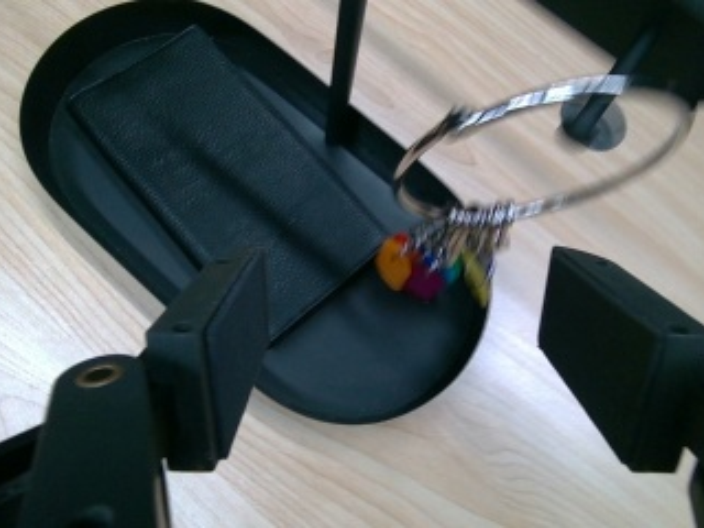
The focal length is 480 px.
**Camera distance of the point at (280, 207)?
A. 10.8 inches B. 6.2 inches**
A.

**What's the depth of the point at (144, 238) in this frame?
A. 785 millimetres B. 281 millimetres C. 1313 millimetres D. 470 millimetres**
B.

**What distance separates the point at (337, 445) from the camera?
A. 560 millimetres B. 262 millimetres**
B.

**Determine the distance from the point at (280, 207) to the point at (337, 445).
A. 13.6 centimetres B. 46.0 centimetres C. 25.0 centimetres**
A.

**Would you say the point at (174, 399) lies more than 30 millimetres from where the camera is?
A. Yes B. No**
A.

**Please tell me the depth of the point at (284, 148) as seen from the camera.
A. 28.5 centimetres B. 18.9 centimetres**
A.

